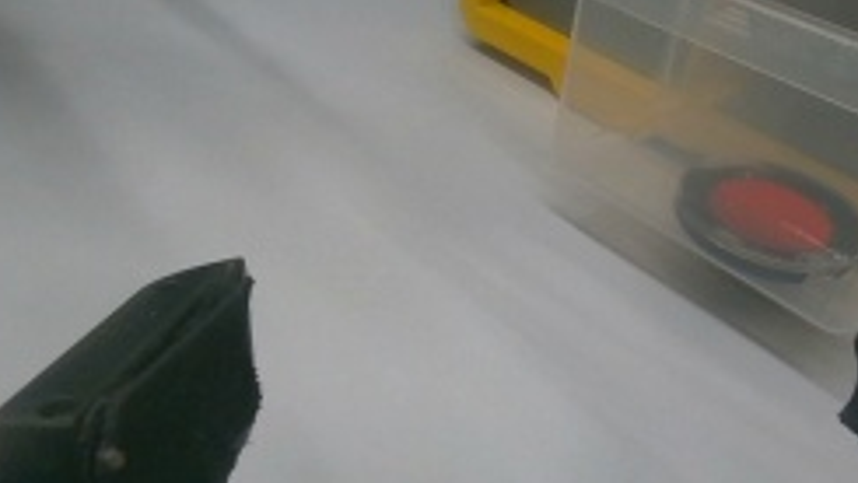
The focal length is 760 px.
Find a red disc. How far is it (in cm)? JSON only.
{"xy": [765, 211], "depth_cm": 21.8}
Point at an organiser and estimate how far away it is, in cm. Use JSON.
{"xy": [803, 71], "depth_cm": 18.2}
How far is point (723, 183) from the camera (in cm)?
22.4
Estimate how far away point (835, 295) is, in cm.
21.5
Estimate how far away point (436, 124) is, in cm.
33.3
